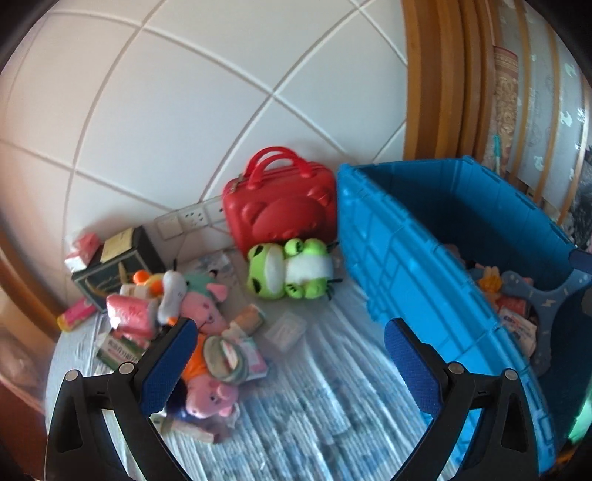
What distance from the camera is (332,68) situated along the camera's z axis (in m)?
0.487

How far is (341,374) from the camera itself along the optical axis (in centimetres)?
41.4

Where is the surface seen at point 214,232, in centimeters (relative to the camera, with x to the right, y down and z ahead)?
(-24.9, -6.7, 69.8)

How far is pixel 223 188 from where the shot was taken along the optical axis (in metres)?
0.628

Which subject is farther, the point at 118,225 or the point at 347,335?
the point at 118,225

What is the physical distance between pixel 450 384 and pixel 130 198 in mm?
733

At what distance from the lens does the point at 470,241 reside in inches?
19.68

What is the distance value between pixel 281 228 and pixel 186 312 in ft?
0.988

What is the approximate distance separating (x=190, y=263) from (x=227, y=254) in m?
0.132

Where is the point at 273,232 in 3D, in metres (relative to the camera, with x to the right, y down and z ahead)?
(-0.046, -0.051, 0.570)

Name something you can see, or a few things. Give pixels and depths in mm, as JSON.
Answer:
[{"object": "red case", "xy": [285, 207], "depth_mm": 540}, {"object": "green frog plush", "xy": [288, 274], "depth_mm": 537}, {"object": "white plush", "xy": [171, 292], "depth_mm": 433}]

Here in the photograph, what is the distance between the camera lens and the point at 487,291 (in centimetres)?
37.8

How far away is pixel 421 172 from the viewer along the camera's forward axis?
0.455m

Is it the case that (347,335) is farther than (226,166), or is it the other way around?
(226,166)

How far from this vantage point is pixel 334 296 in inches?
22.06

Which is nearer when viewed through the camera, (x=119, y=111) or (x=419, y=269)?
(x=419, y=269)

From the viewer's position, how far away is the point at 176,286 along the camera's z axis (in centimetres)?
44.6

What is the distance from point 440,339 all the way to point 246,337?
37.7 cm
